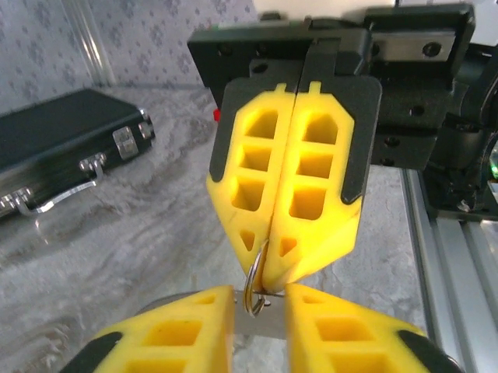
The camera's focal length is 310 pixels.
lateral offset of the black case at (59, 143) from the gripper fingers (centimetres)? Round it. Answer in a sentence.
The left-right offset of the black case at (59, 143) with respect to the end effector is 25 centimetres to the left.
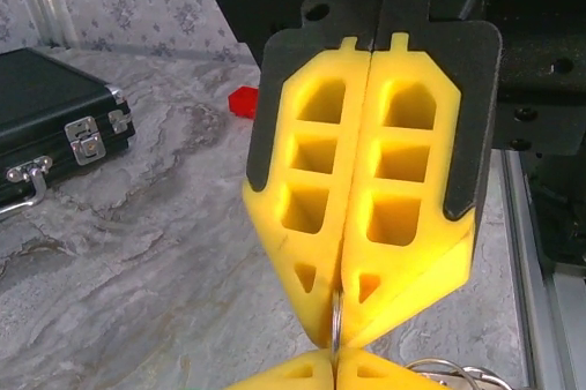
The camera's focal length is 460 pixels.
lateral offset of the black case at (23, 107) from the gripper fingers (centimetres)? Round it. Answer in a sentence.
The left-right offset of the black case at (23, 107) with respect to the end effector is 27 centimetres to the left.
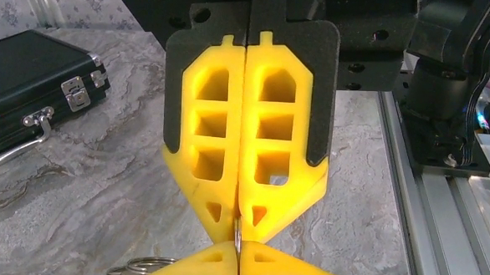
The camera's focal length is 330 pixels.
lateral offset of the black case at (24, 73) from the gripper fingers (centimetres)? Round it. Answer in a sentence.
The left-right offset of the black case at (24, 73) with respect to the end effector is 26 centimetres to the left.
